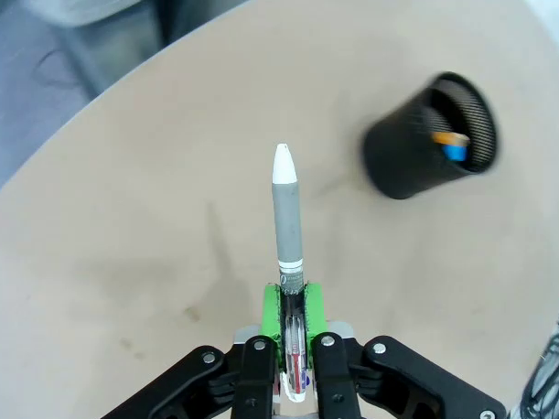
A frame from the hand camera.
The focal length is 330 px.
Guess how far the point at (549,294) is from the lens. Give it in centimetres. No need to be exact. 34 centimetres
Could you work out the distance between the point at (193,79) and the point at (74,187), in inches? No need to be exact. 5 inches
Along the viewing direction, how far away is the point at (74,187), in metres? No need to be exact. 0.23 metres
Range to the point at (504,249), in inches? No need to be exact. 13 inches
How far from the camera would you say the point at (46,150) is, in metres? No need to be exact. 0.22 metres
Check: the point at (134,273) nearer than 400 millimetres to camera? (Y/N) Y
